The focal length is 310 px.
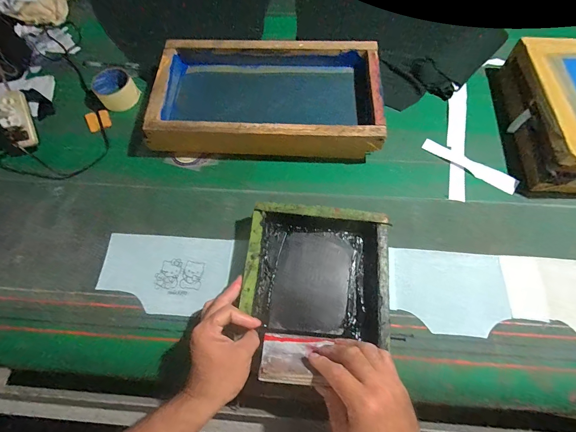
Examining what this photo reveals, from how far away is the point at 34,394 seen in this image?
45.2cm

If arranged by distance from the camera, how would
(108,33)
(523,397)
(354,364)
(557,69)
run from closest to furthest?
(354,364) → (523,397) → (557,69) → (108,33)

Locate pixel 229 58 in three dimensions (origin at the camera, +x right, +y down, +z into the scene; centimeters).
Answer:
(-12.9, -34.7, 67.7)

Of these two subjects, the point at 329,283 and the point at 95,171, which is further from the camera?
the point at 95,171

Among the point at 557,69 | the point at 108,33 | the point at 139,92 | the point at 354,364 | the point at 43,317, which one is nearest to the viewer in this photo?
the point at 354,364

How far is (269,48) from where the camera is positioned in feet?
2.231

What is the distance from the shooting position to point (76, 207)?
604 millimetres

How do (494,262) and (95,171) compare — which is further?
(95,171)

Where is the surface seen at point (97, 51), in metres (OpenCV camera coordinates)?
(-0.516, -0.445, 0.834)

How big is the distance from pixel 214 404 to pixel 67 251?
41.7cm

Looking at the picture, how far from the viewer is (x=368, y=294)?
510mm

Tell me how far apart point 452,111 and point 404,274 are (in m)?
0.395

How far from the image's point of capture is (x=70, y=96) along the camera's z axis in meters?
0.767

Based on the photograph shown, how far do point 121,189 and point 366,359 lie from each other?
0.547m

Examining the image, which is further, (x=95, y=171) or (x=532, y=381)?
(x=95, y=171)

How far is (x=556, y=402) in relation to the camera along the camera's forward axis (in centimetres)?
45.4

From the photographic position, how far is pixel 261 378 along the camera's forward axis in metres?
0.371

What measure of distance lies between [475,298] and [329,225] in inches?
10.56

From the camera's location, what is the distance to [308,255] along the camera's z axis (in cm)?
53.7

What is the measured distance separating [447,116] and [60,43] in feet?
3.259

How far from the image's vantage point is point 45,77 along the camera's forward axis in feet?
2.517

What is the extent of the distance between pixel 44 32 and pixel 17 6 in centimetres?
9.8

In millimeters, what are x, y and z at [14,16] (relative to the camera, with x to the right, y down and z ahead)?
(-742, -542, 837)
